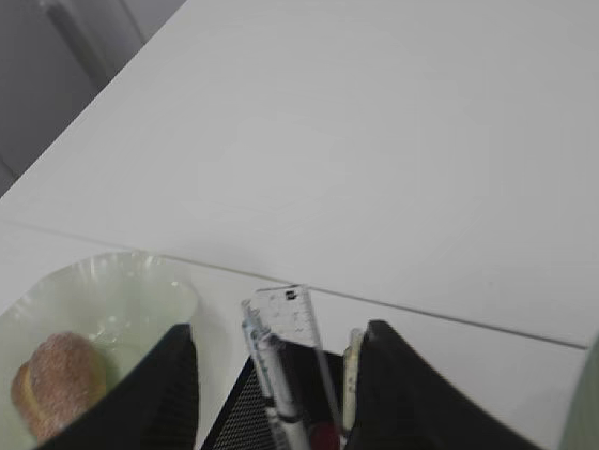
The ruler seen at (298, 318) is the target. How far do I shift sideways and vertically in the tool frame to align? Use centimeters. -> right 1.5 centimeters, down 8.4 centimeters
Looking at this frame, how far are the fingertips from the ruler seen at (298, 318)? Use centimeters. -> about 15.6 centimeters
